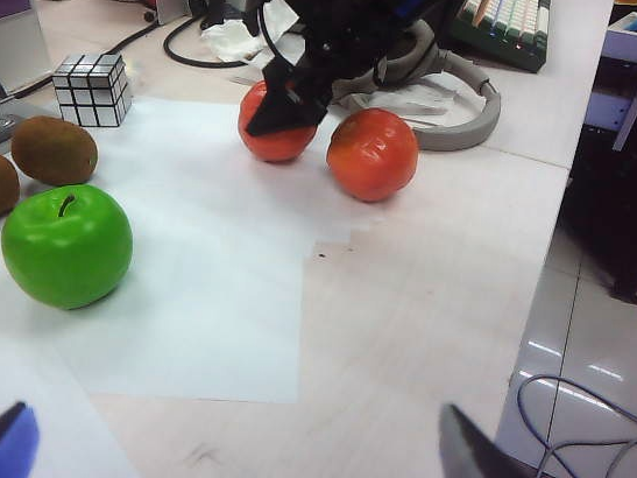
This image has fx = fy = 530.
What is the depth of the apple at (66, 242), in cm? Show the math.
Actual size ≈ 8.1 cm
Edges: (49, 190), (87, 304)
Size in the image = √((87 − 49)² + (304 − 190)²) = 120 px
Depth = focal length × actual size ÷ size in the image = 530 × 8.1 ÷ 120 = 35.8 cm
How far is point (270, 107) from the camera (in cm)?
44.1
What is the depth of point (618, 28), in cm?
114.9
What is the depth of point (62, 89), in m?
0.541
